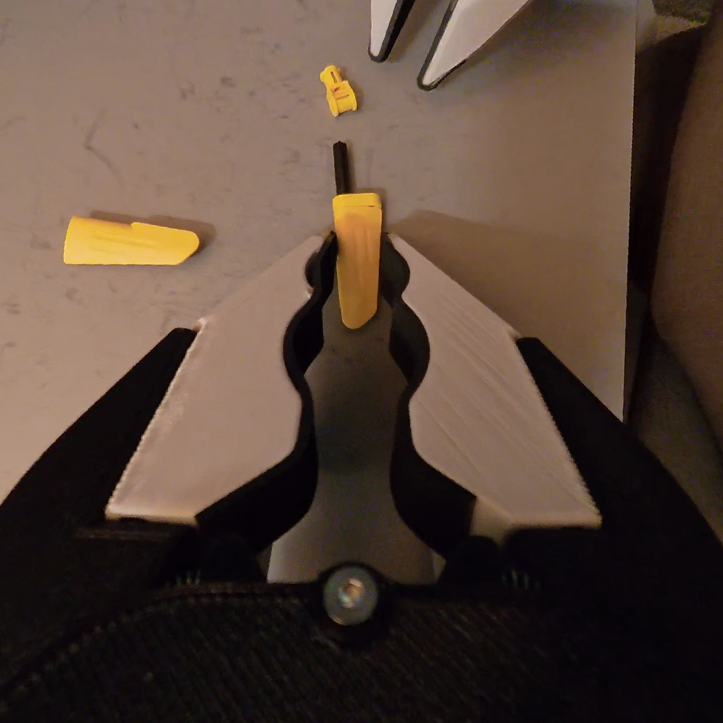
Can you tell how far pixel x=51, y=232 is from the camera in cm? Roughly is fine. Write numbers in words.
Fourteen centimetres

Can you tell how far the small yellow clip near x=338, y=91 is from the camera in cm? Roughly is fine. Write numbers in words.
Fifteen centimetres

Can you tell how far the black pin near x=341, y=167 is from the camera in cm? Roughly is fine. Write numbers in words.
Fifteen centimetres

Can you tell how far pixel x=212, y=516 is from the camera in cm? Roughly is fine. Write numbers in words.
Seven centimetres

Can you tell how far the grey table near x=35, y=401 is from the camera in cm? Roughly is fine. Write numbers in words.
Fourteen centimetres

Can you tell how far pixel x=369, y=186 is from the camera in cm? Roughly is fine. Write numbers in words.
Fifteen centimetres

